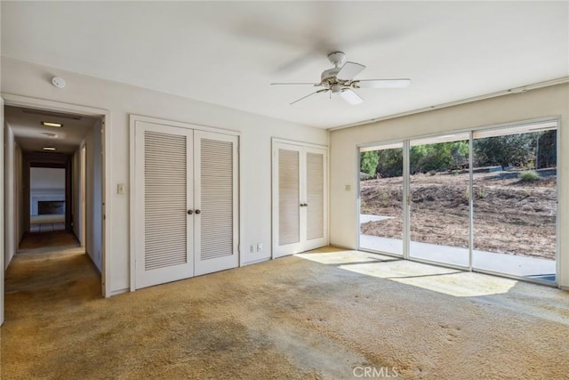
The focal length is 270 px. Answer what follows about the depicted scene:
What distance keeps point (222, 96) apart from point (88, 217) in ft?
11.5

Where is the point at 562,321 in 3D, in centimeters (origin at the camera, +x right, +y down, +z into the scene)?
(262, 124, 258)

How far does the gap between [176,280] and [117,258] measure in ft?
2.60

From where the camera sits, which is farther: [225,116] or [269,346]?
[225,116]

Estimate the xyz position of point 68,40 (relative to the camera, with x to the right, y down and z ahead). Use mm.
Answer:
(-1850, -1276, 2342)

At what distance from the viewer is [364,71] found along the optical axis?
3.03 m

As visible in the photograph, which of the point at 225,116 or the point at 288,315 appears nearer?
the point at 288,315

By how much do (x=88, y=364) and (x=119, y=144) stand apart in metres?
2.29

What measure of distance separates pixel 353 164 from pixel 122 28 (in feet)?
14.2

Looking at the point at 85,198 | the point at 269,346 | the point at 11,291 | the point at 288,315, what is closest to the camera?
the point at 269,346

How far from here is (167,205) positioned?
11.9 feet

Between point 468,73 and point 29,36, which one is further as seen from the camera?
point 468,73

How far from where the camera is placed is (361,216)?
5465 millimetres

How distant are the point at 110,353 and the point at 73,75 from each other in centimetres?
279

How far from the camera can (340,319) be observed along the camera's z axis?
104 inches

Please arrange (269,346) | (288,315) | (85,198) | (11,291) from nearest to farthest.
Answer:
(269,346) → (288,315) → (11,291) → (85,198)

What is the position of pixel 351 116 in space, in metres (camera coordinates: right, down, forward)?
(1.17, -1.29, 4.79)

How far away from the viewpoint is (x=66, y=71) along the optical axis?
289cm

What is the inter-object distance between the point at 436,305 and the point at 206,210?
3.11 metres

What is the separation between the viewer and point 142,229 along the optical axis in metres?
3.42

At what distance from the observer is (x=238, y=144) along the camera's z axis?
4.35 metres

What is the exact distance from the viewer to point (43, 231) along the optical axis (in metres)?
7.88

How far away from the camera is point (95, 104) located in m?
3.10
